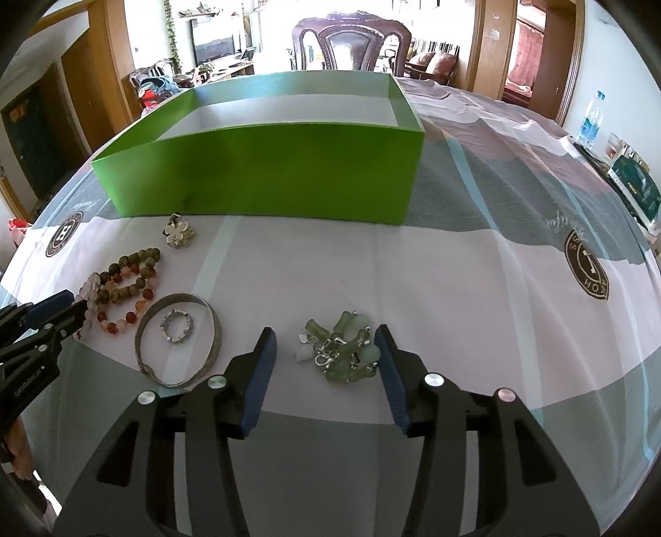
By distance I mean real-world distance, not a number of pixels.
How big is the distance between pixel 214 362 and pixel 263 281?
5.6 cm

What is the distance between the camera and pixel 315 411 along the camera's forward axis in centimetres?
10.6

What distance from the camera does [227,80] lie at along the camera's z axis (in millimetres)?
252

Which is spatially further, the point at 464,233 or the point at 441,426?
the point at 464,233

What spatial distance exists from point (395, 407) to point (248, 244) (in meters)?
0.136

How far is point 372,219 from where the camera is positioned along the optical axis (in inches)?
6.83

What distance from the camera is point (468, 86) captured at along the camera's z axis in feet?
4.719

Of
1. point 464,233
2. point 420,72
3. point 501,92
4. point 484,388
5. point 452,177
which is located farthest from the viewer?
point 420,72

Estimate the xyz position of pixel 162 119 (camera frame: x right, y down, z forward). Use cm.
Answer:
(-20.0, -18.1, 22.2)

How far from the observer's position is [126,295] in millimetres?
139

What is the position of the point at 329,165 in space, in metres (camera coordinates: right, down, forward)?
(0.001, -0.061, 0.141)

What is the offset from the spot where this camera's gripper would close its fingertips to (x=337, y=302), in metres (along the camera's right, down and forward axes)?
(0.005, -0.017, 0.012)

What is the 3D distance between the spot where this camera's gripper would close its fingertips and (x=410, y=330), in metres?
0.044

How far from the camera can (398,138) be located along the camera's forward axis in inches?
4.76

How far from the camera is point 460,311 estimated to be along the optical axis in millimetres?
134

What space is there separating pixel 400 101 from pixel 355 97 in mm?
114

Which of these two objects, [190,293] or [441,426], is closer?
[441,426]

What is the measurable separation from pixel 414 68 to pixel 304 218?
9.752 feet

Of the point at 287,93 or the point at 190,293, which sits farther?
the point at 287,93

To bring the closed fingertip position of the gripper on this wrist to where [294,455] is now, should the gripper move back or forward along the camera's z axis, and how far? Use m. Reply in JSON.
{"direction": "back", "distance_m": 0.036}

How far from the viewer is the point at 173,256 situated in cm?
16.4

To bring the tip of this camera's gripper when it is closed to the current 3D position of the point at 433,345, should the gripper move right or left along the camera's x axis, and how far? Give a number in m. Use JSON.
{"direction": "right", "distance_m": 0.056}

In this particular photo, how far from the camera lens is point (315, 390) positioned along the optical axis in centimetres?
11.2

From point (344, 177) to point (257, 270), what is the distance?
0.257 ft

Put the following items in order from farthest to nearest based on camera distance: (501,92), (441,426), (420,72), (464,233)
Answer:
(420,72) → (501,92) → (464,233) → (441,426)

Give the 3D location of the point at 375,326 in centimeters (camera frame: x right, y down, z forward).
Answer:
(2.6, 3.1, 13.2)

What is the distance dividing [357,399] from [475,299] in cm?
9.3
